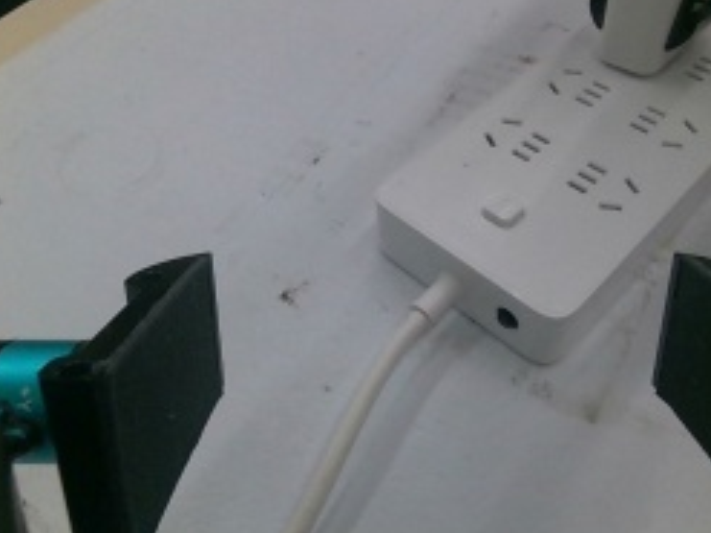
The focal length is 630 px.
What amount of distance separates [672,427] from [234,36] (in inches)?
11.82

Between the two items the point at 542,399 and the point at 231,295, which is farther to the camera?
the point at 231,295

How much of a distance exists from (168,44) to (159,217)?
0.135 m

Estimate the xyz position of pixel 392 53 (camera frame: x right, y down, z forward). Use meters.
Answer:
(0.020, -0.114, 0.336)

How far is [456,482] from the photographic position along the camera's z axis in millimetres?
195

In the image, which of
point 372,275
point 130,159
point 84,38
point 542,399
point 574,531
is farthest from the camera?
point 84,38

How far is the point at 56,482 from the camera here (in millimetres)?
210

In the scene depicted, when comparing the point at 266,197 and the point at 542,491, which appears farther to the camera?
the point at 266,197

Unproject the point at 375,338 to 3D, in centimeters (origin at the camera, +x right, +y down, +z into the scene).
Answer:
(0.8, 2.7, 23.0)

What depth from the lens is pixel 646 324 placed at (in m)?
0.221

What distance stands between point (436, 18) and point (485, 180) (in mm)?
160

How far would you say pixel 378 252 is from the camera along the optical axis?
0.255 m

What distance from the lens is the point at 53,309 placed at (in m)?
0.255

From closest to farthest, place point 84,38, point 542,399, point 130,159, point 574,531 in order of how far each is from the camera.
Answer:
point 574,531
point 542,399
point 130,159
point 84,38

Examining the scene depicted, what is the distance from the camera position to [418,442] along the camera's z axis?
0.669 ft

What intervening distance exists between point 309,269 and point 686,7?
0.582 feet

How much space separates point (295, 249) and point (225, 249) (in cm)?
2.9

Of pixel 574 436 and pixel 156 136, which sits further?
pixel 156 136

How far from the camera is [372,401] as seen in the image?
20.7 centimetres

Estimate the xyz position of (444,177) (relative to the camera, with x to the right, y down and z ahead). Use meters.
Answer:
(0.034, -0.033, 0.235)

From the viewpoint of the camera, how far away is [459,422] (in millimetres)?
206

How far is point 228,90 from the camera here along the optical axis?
331mm

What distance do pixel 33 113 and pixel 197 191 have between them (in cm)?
11.8
